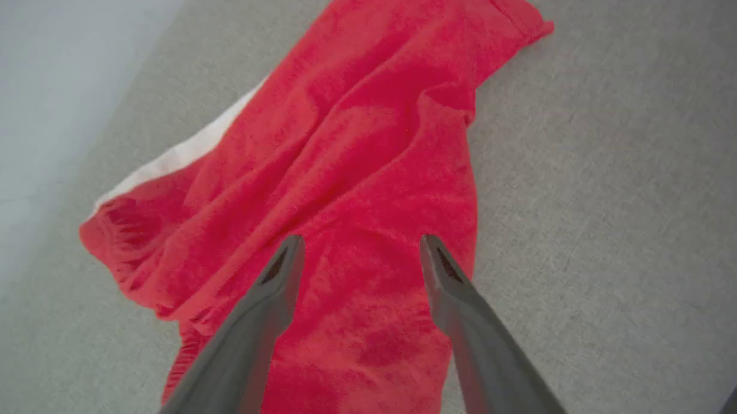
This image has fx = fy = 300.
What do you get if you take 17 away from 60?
43
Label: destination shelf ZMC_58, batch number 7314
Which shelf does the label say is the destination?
Shelf ZMC_58
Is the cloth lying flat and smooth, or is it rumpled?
It is rumpled, with several creases and folds running across it.
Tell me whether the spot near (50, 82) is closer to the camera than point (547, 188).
no
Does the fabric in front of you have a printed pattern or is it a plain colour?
It looks plain, with no printed pattern on it.
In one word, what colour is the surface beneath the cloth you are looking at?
Grey
